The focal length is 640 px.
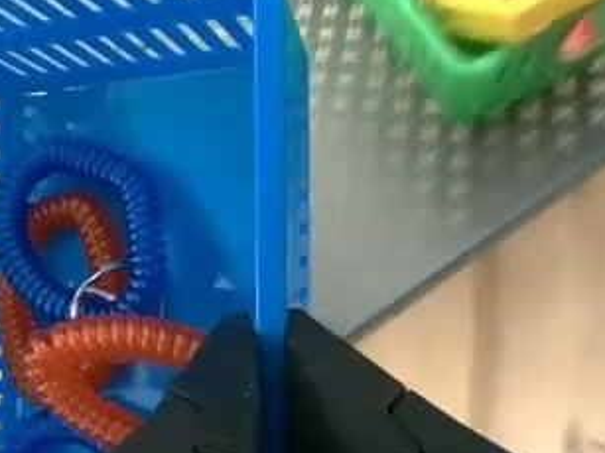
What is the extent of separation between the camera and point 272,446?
0.314ft

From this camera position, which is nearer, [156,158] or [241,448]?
[241,448]

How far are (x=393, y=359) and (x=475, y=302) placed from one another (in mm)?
53

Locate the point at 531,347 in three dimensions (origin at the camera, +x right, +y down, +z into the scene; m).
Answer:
(0.112, 0.060, 0.337)

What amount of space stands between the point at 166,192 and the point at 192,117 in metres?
0.020

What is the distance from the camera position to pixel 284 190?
96 mm

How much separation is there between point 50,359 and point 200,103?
72 mm

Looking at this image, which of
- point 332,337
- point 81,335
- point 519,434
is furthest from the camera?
point 519,434

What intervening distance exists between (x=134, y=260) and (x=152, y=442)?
3.72 inches

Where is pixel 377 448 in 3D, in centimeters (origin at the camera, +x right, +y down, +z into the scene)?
(0.7, 2.2, 6.4)

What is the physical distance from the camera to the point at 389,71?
24.5 cm

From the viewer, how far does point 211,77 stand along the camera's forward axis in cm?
15.9

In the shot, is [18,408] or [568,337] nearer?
[18,408]

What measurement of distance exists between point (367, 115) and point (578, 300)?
0.567 ft

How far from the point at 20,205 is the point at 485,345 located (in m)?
0.253

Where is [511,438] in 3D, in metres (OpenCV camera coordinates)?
(0.098, 0.101, 0.322)

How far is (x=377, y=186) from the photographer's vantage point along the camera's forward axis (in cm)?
22.8

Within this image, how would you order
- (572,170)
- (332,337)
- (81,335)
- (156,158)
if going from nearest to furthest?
(332,337)
(81,335)
(156,158)
(572,170)

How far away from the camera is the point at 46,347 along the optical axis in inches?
5.55

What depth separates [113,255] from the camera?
0.157 meters

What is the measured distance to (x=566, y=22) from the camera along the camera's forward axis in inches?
7.36

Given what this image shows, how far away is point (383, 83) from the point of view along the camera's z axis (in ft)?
0.799

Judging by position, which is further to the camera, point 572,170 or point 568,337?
point 568,337
